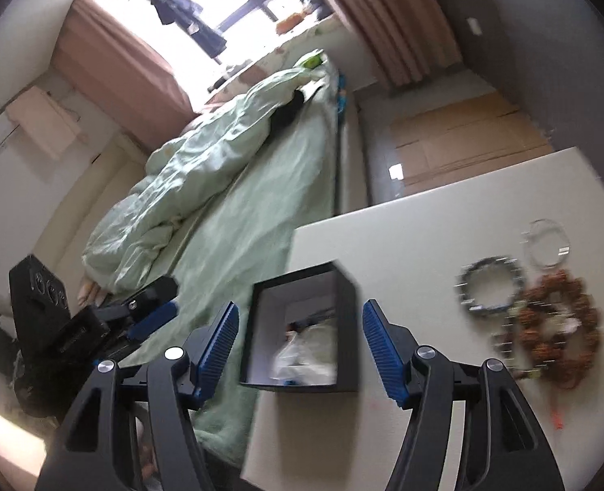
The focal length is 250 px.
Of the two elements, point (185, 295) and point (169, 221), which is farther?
point (169, 221)

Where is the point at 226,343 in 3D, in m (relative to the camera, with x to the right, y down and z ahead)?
(-0.032, 0.042, 0.097)

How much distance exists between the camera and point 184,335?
1.318ft

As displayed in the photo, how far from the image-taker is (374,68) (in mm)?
1186

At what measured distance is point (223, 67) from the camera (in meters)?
1.881

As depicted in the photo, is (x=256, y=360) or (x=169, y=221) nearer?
(x=256, y=360)

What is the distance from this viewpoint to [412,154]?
0.959 m

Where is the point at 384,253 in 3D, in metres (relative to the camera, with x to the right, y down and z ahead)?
(0.093, 0.009, 0.271)

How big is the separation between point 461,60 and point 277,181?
1.513m

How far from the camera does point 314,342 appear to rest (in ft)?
0.724

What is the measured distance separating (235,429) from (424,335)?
0.247m

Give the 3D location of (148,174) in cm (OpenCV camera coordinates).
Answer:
(-100.6, -46.3, 136.6)

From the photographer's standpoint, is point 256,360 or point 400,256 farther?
point 400,256

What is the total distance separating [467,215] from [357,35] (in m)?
1.396

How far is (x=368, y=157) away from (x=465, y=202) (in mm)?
976

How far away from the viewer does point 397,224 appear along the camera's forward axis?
28.1 centimetres

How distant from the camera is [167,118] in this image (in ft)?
5.293

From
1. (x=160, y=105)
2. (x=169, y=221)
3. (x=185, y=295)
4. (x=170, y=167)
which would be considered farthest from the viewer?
(x=160, y=105)

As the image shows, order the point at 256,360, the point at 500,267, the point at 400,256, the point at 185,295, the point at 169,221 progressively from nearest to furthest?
the point at 500,267 < the point at 256,360 < the point at 400,256 < the point at 185,295 < the point at 169,221

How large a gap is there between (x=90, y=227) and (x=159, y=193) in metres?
1.335

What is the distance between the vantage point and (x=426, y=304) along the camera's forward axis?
0.691 ft

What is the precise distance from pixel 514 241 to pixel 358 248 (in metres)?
0.183

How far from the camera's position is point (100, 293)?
95.7 cm
